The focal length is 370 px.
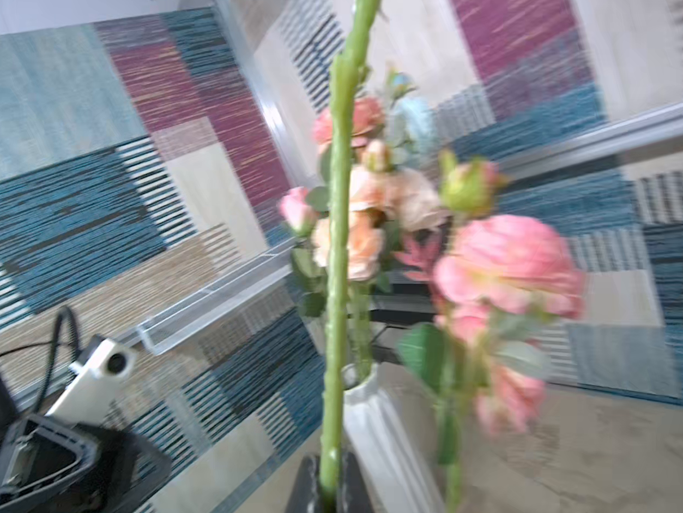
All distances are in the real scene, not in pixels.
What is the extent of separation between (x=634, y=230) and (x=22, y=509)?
27.72 inches

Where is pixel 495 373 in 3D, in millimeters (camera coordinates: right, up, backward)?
(89, -64, -216)

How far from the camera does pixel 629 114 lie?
1.501ft

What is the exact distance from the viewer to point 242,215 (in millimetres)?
870

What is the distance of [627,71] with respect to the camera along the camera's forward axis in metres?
0.440

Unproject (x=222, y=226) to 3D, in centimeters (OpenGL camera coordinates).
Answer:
(-27.6, 6.4, -84.1)

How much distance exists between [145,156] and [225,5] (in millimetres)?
395

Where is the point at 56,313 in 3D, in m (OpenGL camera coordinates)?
(-0.518, -0.097, -0.643)

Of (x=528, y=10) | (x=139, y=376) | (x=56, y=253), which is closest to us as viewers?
(x=528, y=10)

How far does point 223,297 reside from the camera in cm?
73.6

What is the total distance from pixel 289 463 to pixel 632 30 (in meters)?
0.864

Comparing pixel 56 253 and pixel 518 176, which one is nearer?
pixel 518 176

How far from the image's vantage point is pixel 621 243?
0.528 meters

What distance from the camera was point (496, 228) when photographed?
20.1 cm

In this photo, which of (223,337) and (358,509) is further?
(223,337)

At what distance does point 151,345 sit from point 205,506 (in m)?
0.376

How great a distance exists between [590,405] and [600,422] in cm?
3.7

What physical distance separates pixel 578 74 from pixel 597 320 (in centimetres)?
34.7

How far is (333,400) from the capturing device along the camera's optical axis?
0.080 meters

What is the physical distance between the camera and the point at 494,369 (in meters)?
0.216

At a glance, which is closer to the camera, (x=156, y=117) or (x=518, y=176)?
(x=518, y=176)

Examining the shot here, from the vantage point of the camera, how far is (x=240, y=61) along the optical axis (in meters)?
0.895

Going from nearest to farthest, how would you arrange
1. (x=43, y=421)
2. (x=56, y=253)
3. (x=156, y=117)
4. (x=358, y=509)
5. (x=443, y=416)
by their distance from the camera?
(x=358, y=509), (x=443, y=416), (x=43, y=421), (x=56, y=253), (x=156, y=117)
